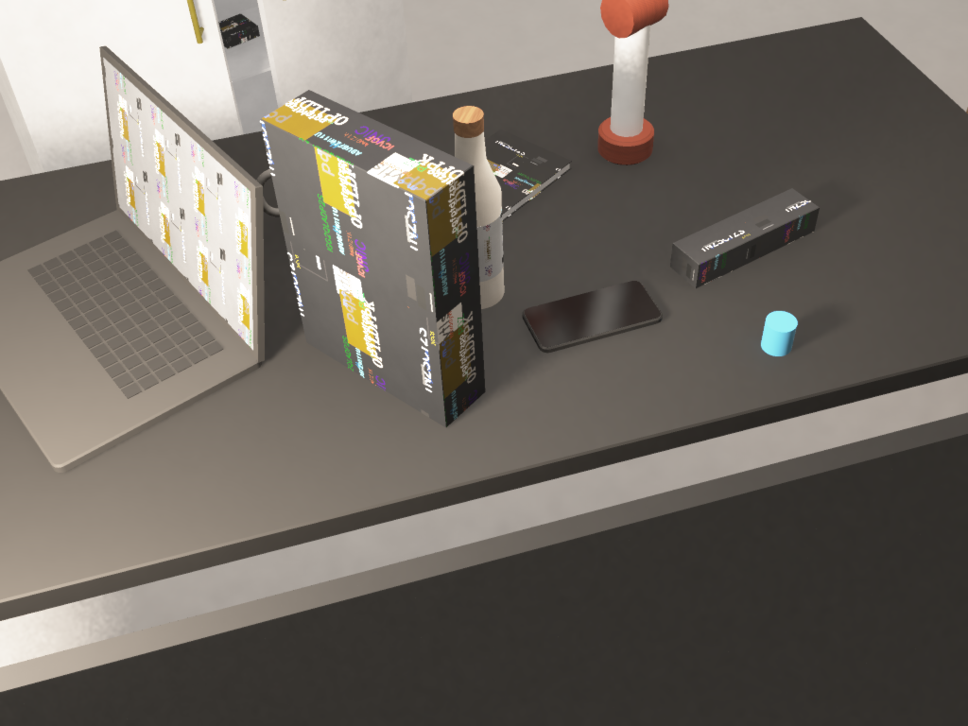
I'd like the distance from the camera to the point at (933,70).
286.8 centimetres.
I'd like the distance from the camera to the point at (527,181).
136.5 centimetres.
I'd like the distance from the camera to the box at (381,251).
99.2 centimetres.
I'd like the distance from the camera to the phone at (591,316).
119.9 centimetres.
